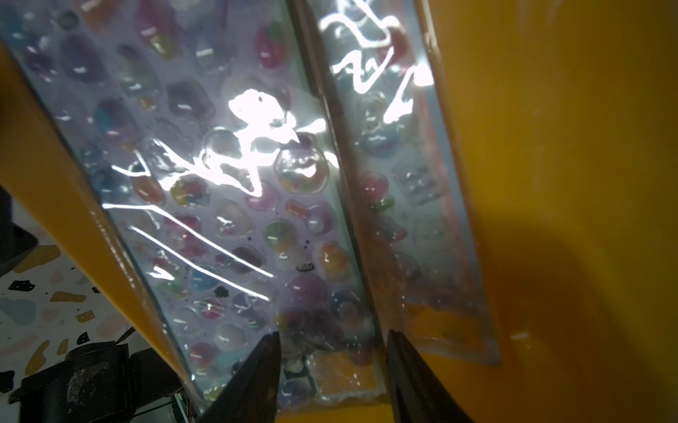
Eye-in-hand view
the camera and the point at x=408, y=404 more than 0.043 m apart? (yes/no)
Yes
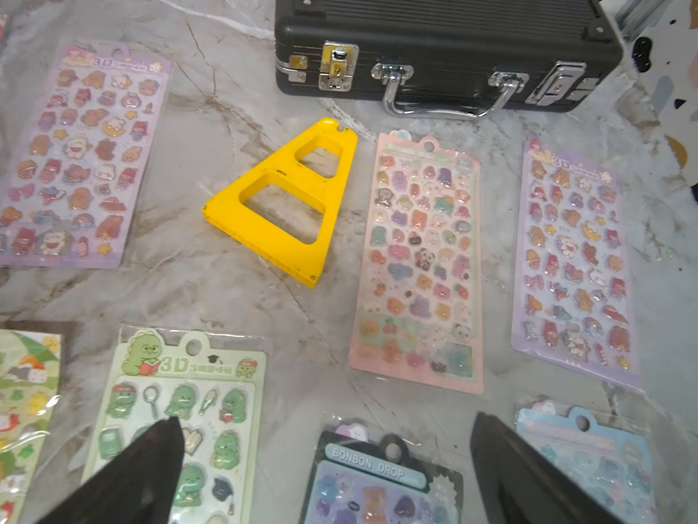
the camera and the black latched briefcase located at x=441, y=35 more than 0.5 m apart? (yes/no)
No
